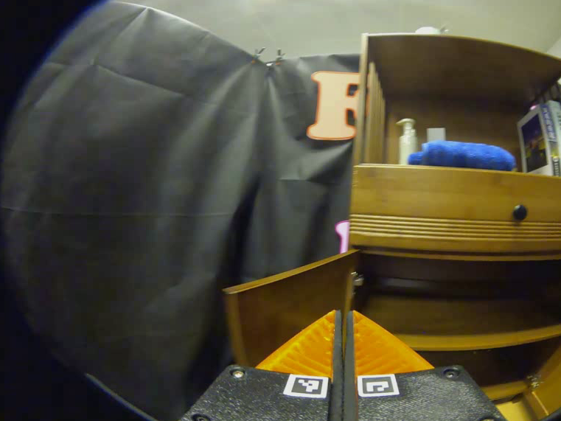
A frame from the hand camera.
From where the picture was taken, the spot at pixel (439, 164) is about 31.2 cm away.
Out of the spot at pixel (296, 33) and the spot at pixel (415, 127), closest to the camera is the spot at pixel (415, 127).
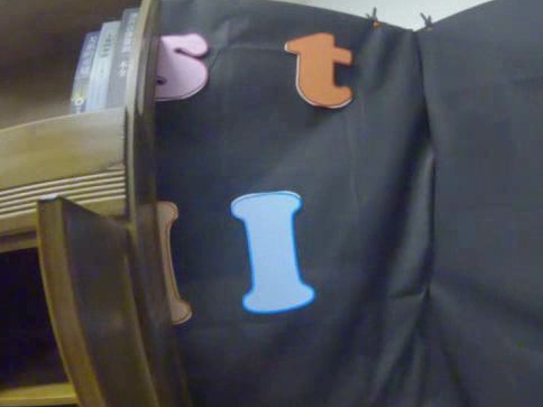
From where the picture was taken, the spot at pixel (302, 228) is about 82.6 cm away.
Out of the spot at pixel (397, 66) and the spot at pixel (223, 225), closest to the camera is the spot at pixel (223, 225).
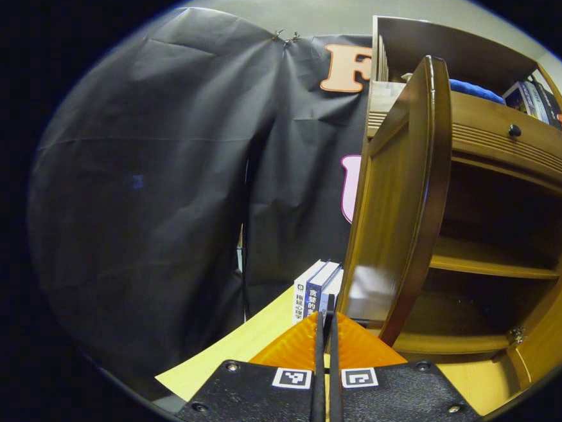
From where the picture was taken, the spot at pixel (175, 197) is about 50.0 cm away.
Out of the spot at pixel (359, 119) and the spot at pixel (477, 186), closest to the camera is the spot at pixel (477, 186).
